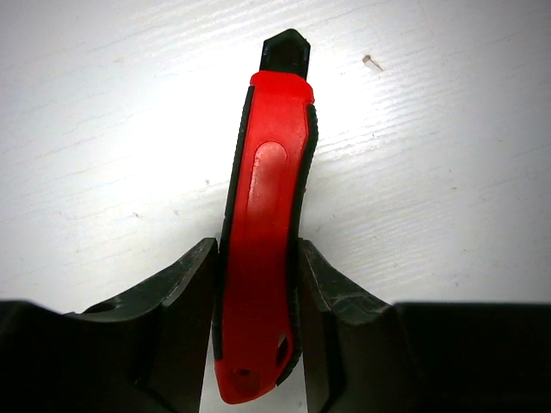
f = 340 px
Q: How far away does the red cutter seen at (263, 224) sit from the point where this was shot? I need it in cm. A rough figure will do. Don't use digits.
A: thirteen centimetres
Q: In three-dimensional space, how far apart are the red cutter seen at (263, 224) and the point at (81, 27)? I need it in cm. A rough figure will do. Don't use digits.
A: twelve centimetres
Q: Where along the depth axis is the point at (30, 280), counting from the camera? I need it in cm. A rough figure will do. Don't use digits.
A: seventeen centimetres
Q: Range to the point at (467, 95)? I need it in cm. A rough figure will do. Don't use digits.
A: fourteen centimetres
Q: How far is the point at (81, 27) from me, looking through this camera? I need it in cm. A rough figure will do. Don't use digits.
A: fifteen centimetres
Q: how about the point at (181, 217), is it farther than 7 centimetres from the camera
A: yes
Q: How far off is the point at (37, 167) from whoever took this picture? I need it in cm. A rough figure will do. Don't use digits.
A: sixteen centimetres
